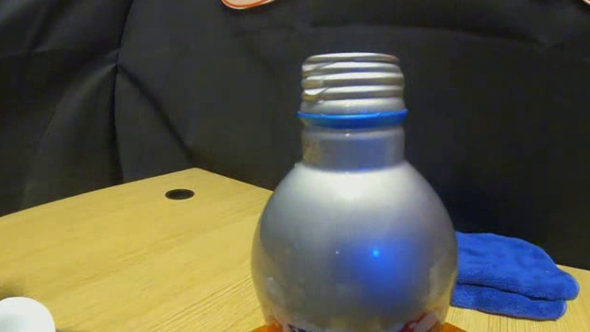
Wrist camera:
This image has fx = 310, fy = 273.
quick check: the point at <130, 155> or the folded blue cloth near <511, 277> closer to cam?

The nearer one is the folded blue cloth near <511, 277>.

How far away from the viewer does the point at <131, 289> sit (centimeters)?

About 24.4 centimeters from the camera.

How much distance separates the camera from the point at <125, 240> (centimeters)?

About 34.2 centimeters.

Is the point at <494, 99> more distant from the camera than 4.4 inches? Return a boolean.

true

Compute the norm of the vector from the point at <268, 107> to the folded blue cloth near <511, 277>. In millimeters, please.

My estimate is 435 millimeters.

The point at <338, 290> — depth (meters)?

I'd estimate 0.065 meters.

